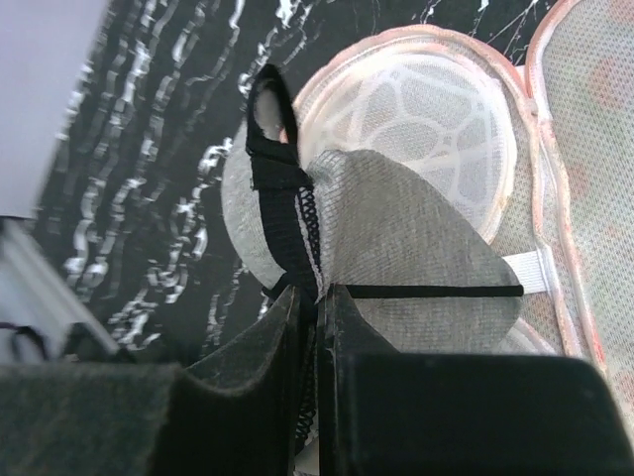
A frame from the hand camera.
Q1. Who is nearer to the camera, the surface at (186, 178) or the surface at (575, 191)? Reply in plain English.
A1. Going with the surface at (575, 191).

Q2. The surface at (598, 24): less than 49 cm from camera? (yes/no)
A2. yes

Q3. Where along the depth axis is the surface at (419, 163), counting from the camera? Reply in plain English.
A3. Around 27.1 cm.

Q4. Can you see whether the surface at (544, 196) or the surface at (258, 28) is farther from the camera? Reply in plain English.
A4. The surface at (258, 28), by depth.

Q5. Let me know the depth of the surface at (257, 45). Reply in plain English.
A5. 37.1 cm, roughly.

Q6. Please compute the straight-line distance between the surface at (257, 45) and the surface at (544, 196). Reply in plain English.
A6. 26.7 cm or so.

